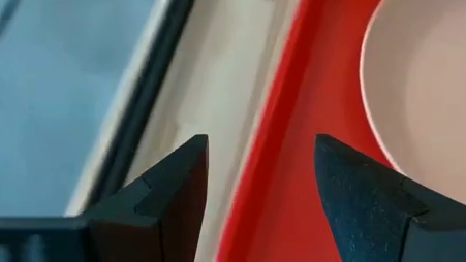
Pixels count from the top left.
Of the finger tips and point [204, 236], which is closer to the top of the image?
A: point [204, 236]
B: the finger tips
B
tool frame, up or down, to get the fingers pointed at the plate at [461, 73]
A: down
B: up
A
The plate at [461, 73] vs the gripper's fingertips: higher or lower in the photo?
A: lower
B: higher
B
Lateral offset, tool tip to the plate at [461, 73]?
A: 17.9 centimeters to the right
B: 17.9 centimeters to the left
A
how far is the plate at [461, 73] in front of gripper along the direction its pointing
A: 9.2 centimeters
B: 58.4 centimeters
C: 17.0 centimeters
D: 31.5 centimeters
C
